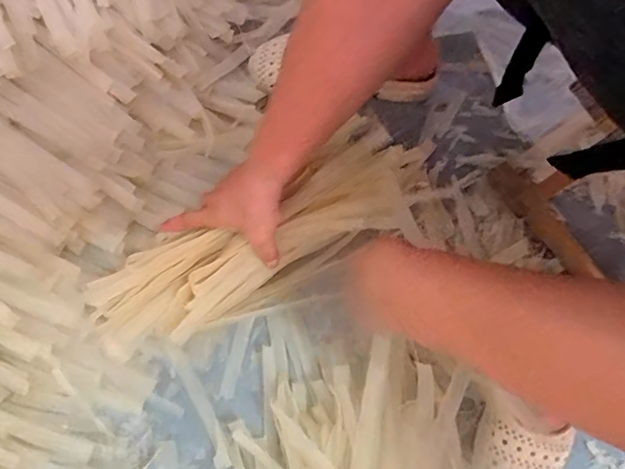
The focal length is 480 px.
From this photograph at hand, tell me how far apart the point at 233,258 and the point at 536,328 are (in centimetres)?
31.4

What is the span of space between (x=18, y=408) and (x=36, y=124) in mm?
319

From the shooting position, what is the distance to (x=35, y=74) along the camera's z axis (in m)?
0.532

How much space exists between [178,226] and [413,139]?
0.324 metres

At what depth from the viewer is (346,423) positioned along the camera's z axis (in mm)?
486

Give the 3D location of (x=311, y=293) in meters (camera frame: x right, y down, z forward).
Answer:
(-0.001, 0.069, 0.553)

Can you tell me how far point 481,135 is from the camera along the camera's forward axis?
0.636 metres

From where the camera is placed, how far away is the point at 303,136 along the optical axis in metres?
0.392

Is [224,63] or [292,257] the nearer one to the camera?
[292,257]

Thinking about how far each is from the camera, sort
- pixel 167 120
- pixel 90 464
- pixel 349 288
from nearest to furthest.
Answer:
pixel 349 288, pixel 90 464, pixel 167 120

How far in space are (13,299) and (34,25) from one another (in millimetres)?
312

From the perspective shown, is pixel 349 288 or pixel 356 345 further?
pixel 356 345

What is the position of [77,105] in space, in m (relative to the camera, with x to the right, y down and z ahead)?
(-0.279, -0.153, 0.550)

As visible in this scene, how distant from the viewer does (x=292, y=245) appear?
21.06 inches

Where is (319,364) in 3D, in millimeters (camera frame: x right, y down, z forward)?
(7, 152, 560)

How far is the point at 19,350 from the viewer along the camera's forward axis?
518 millimetres

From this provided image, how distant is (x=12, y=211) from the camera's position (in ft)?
1.678

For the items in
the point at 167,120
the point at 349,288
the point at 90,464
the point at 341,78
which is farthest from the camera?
the point at 167,120

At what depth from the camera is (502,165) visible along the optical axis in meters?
0.623

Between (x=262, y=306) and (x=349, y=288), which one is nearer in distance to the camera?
(x=349, y=288)

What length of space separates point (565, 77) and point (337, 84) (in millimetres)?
427

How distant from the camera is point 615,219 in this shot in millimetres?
623

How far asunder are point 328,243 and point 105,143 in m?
0.291
